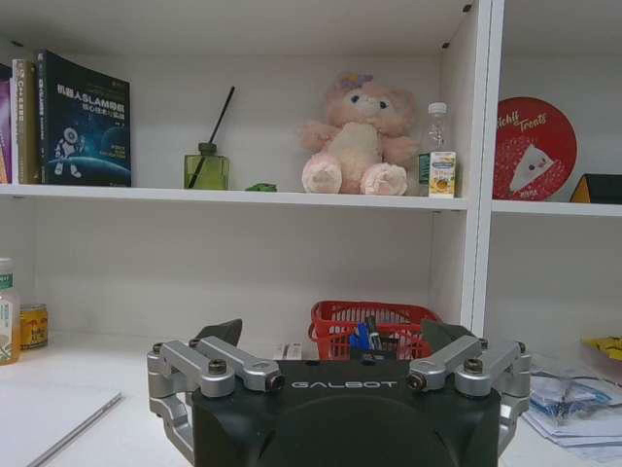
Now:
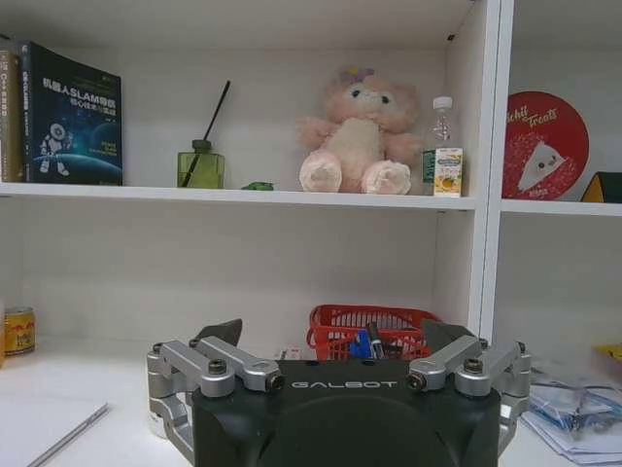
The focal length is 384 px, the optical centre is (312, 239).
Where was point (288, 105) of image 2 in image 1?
[290, 109]
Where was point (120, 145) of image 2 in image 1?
[129, 148]
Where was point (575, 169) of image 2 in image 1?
[564, 171]
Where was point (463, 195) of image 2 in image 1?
[456, 195]
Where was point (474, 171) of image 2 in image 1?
[467, 174]
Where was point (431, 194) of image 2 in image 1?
[426, 195]
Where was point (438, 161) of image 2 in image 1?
[433, 164]
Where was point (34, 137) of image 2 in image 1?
[49, 141]
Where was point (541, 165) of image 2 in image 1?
[532, 167]
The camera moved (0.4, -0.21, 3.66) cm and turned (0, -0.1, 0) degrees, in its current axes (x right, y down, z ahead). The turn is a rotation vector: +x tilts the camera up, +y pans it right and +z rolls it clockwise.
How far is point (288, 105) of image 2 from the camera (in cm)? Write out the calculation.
Match in image 1: (290, 109)
Lens distortion: small
Corrected for the turn = (290, 109) rotated by (0, 0.1, 0) degrees = (291, 109)
Shift in y = 109 - 105 = 4 px, too small to triangulate
Estimated depth ≈ 83.4 cm
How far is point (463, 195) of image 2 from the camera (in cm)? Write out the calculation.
Match in image 1: (456, 195)
Lens distortion: small
Corrected for the turn = (456, 195) rotated by (0, 0.1, 0) degrees = (457, 195)
Shift in x = 457 - 463 = -6 px, too small to triangulate
Estimated depth ≈ 63.7 cm
